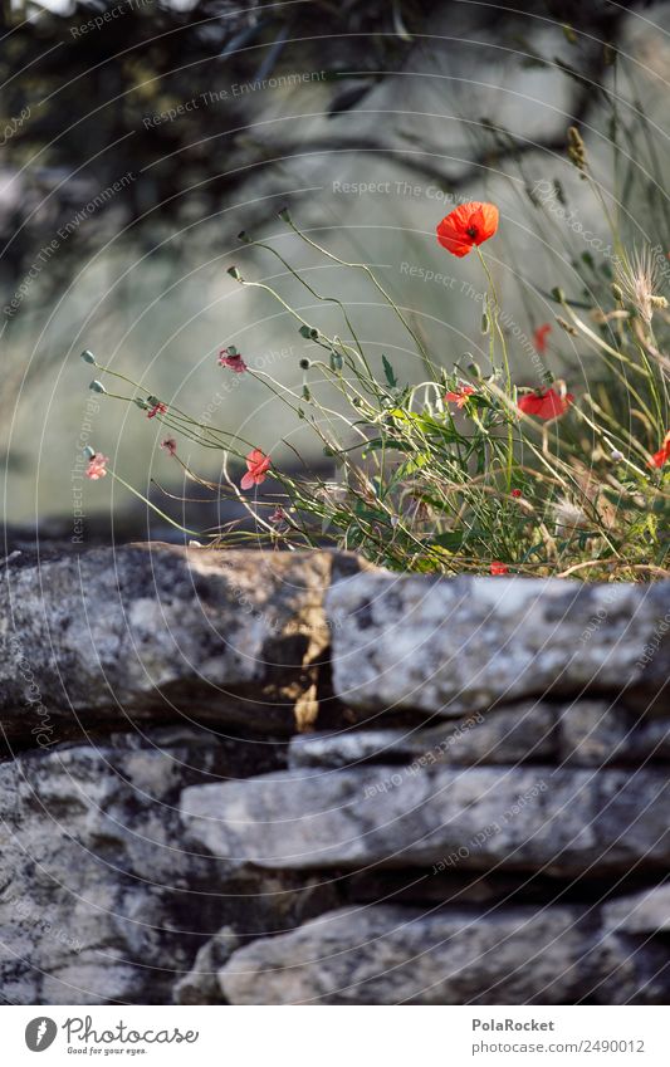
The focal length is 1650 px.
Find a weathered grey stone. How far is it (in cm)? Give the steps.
Position in the image: (419, 959)
Edge pixels: (223, 970), (596, 952)
Size in the image = sqrt((596 - 223)^2 + (970 - 952)^2) = 373 px
Real size ≈ 31.0 cm
Depth = focal length * real size / size in the image = 1650 * 31.0 / 373 = 137.1 cm
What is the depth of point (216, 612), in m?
1.395
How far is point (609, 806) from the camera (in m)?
1.360
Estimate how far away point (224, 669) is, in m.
1.386
